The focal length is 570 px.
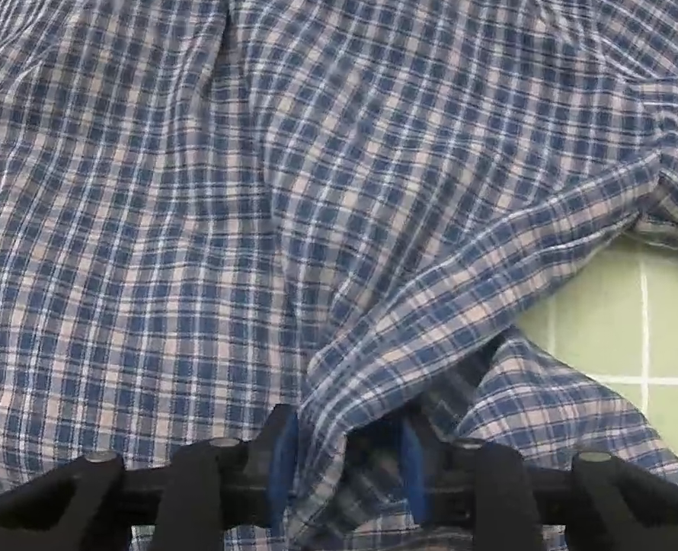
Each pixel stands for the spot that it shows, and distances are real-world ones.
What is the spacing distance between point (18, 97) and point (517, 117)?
8.28 inches

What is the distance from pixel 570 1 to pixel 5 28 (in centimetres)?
28.0

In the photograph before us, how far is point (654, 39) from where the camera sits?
0.225 meters

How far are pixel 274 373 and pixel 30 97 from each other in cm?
15.9

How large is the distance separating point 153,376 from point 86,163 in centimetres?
9.7

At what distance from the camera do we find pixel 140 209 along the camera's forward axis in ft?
0.703

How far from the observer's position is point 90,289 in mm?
200

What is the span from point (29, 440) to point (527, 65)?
0.781 ft

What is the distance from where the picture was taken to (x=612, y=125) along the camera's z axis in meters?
0.209

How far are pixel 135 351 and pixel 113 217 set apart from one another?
0.188ft

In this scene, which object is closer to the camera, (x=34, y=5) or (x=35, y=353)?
(x=35, y=353)

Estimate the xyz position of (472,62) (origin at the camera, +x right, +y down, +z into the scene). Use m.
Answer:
(0.055, -0.089, 0.225)

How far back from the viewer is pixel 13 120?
0.711 feet

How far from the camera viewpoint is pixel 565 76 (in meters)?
0.219

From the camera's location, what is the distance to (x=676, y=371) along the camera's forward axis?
0.614 feet

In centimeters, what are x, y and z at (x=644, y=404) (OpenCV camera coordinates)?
(10.9, 4.6, 18.3)

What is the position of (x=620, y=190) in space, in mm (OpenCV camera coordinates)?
(97, -29, 181)

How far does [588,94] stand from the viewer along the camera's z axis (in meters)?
0.215

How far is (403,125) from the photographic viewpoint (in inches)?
8.32
